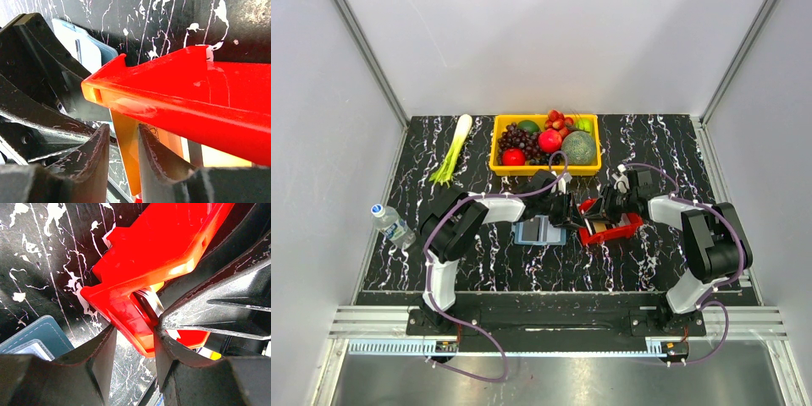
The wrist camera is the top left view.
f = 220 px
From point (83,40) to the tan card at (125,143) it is 5.7 inches.
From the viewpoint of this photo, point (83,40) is 9.3 inches away.
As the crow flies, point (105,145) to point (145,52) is 3.6 inches.
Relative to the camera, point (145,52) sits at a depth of 7.1 inches.
